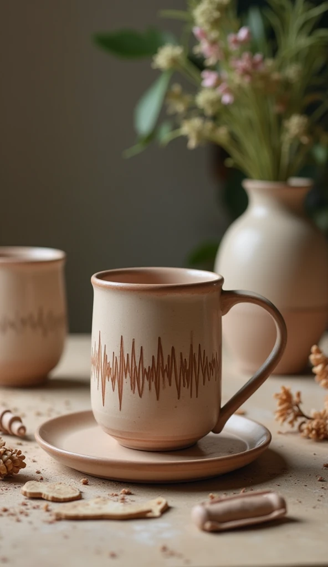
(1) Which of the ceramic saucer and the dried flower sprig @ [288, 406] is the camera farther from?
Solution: The dried flower sprig
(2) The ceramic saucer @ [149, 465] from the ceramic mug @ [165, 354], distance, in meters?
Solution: 0.068 m
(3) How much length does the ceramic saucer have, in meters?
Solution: 0.137 m
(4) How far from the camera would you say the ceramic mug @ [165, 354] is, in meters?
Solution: 0.693 m
